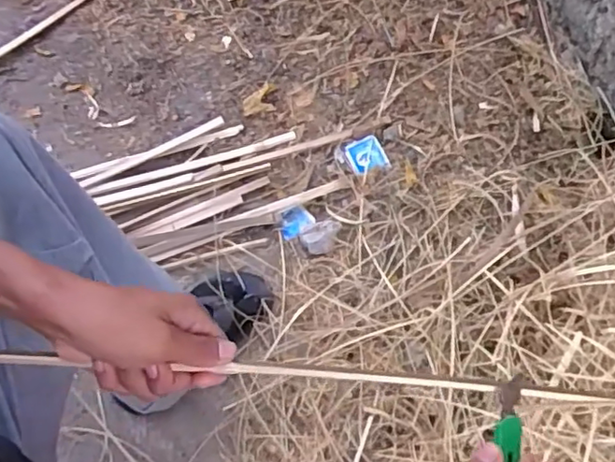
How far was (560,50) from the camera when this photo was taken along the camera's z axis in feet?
3.502

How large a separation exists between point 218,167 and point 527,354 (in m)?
0.566

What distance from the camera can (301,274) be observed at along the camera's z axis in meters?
0.931

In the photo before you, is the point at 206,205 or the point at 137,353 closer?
the point at 137,353

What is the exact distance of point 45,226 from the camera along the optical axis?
0.528 metres

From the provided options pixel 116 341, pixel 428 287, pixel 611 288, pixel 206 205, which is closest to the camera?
pixel 116 341

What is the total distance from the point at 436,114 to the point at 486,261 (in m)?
0.292

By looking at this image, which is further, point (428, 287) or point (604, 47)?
point (604, 47)

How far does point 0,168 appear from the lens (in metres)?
0.496

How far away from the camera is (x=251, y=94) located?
3.491 feet

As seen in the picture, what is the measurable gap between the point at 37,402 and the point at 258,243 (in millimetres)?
505

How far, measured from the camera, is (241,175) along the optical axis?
1.016 m

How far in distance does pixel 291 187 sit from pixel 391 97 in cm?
23.5

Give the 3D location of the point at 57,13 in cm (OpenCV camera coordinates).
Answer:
(-48.3, -42.0, 116.3)

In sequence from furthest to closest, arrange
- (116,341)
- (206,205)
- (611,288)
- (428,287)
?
(206,205), (428,287), (611,288), (116,341)

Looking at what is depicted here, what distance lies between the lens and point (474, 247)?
3.030ft

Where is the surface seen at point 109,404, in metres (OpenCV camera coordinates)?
(-0.272, 0.238, 0.827)

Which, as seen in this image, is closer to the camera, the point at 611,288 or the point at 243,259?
the point at 611,288

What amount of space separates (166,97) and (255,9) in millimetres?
240

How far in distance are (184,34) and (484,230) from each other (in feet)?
2.154

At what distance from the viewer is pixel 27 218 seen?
51.7 cm

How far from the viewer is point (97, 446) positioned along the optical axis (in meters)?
0.809

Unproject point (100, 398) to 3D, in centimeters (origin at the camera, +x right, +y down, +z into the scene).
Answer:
(-28.6, 23.2, 83.1)
